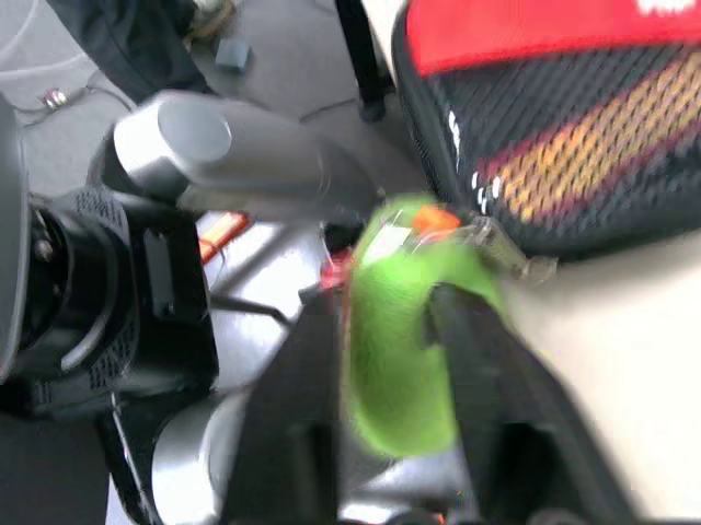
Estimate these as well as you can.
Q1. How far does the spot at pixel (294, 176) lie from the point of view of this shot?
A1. The distance between the camera and the spot at pixel (294, 176) comes out to 15.7 inches.

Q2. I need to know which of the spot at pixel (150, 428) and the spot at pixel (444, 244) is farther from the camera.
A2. Of the spot at pixel (150, 428) and the spot at pixel (444, 244), the one with the larger depth is the spot at pixel (150, 428).

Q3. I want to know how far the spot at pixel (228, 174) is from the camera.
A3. The range from the camera to the spot at pixel (228, 174) is 12.9 inches.

